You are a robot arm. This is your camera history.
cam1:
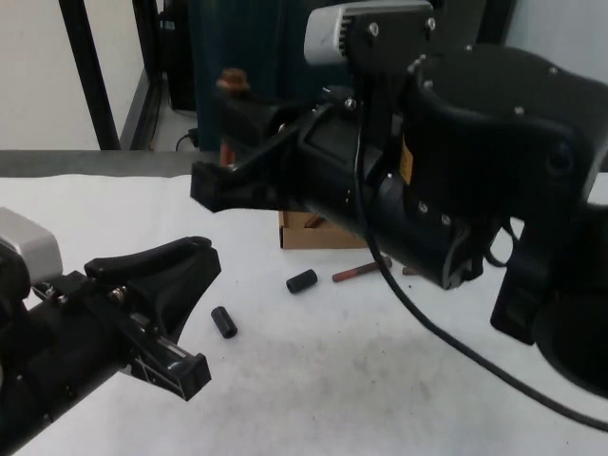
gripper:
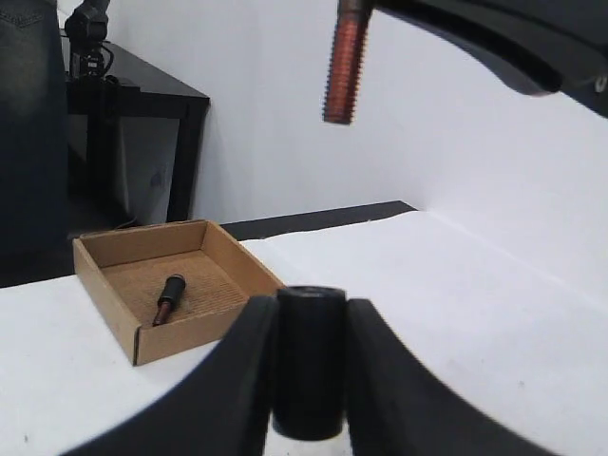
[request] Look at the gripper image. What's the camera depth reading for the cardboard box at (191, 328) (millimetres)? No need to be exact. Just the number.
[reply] 407
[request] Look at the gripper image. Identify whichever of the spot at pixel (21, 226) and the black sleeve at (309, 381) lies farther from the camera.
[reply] spot at pixel (21, 226)
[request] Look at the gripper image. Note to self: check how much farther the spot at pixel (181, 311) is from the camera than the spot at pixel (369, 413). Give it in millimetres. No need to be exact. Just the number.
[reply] 378
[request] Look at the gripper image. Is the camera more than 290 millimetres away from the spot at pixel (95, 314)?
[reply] Yes
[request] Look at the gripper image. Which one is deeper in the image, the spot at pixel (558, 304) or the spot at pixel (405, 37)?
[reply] spot at pixel (405, 37)
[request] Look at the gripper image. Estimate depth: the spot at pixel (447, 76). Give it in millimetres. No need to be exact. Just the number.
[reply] 833
